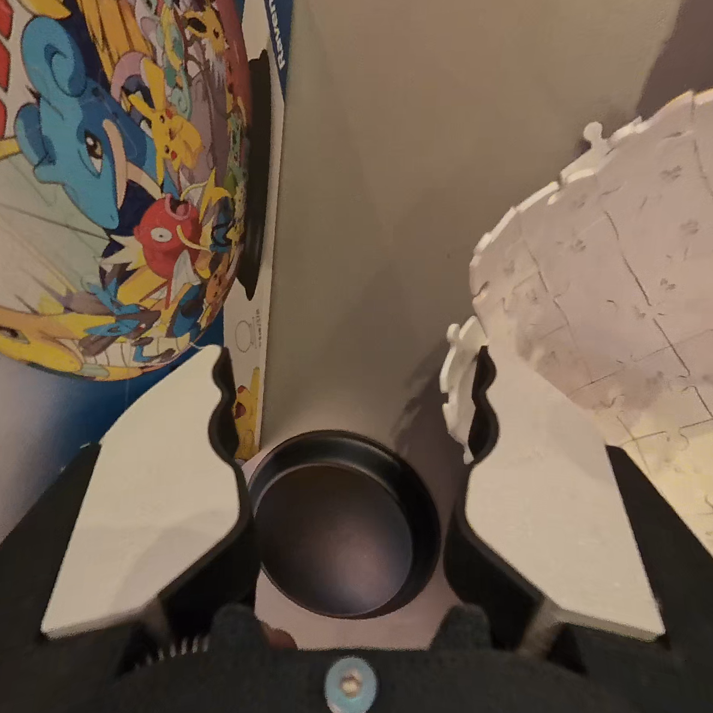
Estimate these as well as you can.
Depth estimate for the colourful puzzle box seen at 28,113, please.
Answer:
About 0.077m.
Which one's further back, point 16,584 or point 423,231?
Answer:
Point 423,231.
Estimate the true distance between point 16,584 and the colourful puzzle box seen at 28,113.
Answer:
About 0.076m.
